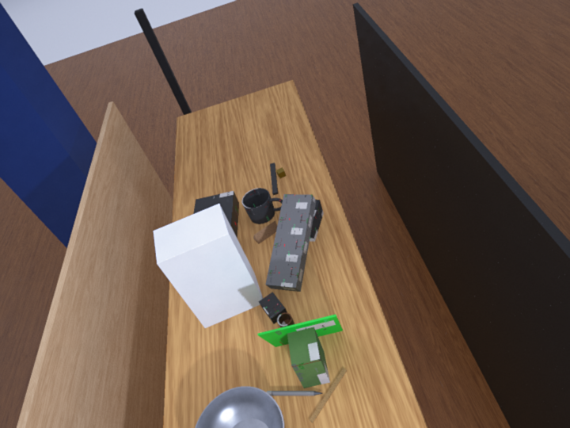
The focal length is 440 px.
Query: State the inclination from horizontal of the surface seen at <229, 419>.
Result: Roughly 38°.
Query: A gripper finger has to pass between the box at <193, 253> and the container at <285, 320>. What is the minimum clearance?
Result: Roughly 7.6 centimeters.
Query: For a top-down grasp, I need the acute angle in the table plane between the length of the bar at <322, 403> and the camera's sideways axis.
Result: Roughly 52°.
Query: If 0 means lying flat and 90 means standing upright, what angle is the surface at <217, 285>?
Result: Roughly 90°.
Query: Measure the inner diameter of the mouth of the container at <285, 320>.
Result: Roughly 2.9 centimeters.
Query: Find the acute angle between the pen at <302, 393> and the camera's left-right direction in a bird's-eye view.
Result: Roughly 6°.
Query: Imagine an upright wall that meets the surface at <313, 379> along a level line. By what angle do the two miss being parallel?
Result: Roughly 0°.
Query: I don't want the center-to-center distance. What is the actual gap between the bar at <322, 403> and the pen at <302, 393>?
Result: Roughly 0.6 centimeters.
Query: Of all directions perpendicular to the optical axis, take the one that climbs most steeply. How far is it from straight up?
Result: Roughly 43°.
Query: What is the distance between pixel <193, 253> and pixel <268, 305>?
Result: Roughly 24.1 centimeters.
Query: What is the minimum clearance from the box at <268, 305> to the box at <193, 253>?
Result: Roughly 0.6 centimeters.
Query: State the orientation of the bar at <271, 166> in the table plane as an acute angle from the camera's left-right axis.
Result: Roughly 85°.
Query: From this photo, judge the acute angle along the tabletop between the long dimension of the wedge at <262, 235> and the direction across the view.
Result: Roughly 34°.
